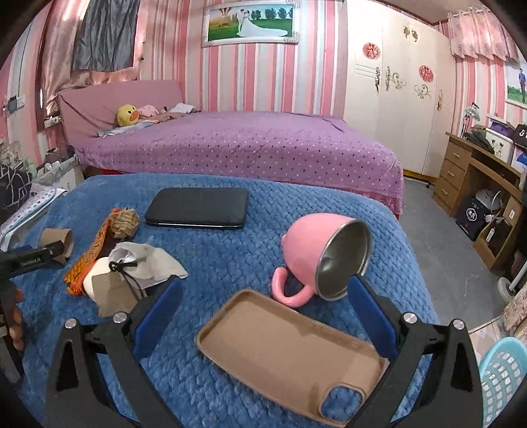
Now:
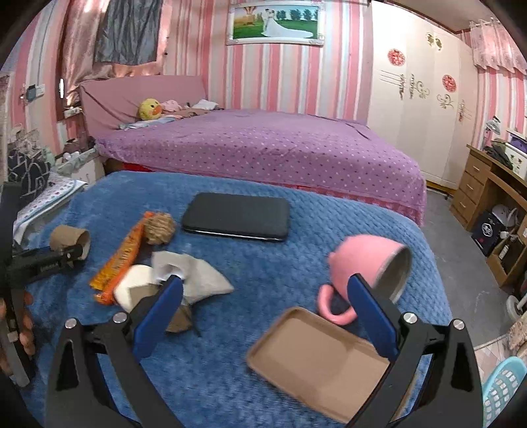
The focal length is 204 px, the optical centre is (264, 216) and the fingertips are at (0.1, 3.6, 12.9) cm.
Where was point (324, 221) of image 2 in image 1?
[283, 207]
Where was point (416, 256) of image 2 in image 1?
[383, 236]
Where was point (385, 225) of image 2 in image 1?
[350, 208]
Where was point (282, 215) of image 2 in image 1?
[239, 203]
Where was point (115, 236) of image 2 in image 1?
[89, 234]
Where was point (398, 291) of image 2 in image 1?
[361, 271]
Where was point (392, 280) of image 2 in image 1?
[354, 261]
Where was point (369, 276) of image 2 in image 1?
[316, 251]
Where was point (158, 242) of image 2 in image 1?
[123, 236]
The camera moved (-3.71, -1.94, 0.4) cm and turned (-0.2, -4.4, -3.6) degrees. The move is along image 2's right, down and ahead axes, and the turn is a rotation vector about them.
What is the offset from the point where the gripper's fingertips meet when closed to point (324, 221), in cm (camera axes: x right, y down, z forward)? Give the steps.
In image 1: (283, 207)
Lens distortion: too large to triangulate
Estimated depth ≈ 29.8 cm
Right of the camera ≈ 9.1 cm
Down from the camera ≈ 0.8 cm
Offset = (right, down, depth) − fingertips = (9.1, 0.8, 29.8) − (0.1, 3.6, 12.9) = (9.0, -2.8, 16.9) cm
Between the fingers? no
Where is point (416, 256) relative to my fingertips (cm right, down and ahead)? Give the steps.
In image 1: (383, 236)
Lens distortion: too large to triangulate
Estimated depth ≈ 22.9 cm
Right of the camera ≈ 22.0 cm
Down from the camera ≈ 5.9 cm
Offset = (right, down, depth) − fingertips = (22.0, 5.9, 22.9) − (0.1, 3.6, 12.9) = (21.9, 2.3, 10.0) cm
Between the fingers? no
